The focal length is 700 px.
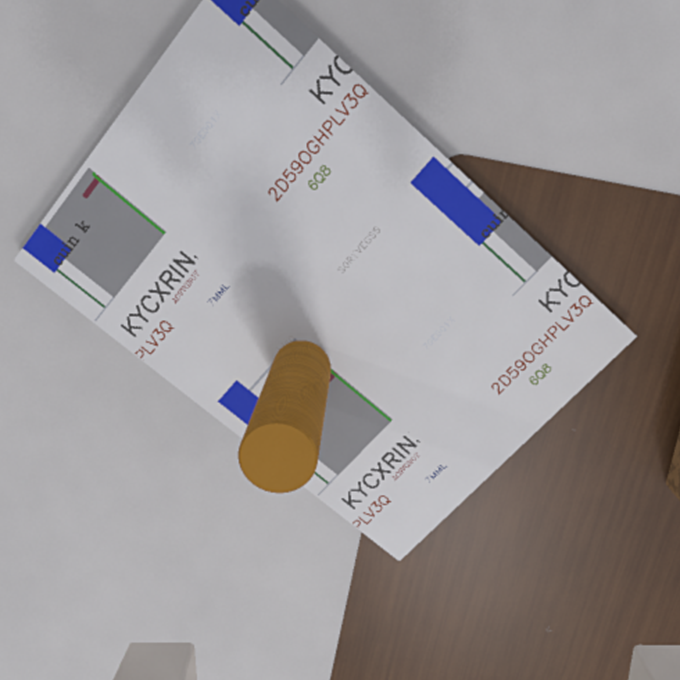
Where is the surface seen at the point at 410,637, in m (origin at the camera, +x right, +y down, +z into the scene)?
(0.034, 0.145, 0.338)

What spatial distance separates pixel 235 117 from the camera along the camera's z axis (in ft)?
0.860

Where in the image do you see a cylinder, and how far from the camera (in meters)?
(287,419), 0.209 meters

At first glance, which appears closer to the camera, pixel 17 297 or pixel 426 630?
pixel 17 297

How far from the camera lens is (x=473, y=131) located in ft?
0.886

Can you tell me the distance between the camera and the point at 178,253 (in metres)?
0.278

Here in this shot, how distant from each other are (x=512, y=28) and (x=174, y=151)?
134 mm

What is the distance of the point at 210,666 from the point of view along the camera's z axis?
0.348 meters

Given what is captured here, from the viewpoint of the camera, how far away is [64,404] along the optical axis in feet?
1.015

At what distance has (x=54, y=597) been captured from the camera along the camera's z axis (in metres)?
0.339

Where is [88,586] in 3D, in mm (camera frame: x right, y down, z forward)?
(-121, 118, 337)

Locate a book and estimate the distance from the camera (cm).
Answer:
(324,250), 27.5 cm

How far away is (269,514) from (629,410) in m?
0.166

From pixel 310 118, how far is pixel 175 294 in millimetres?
87

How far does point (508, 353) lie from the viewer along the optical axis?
0.285 m

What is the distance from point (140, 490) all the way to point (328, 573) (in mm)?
96

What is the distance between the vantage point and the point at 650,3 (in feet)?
0.837

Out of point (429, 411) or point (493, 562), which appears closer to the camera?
point (429, 411)

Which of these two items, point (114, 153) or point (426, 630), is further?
point (426, 630)
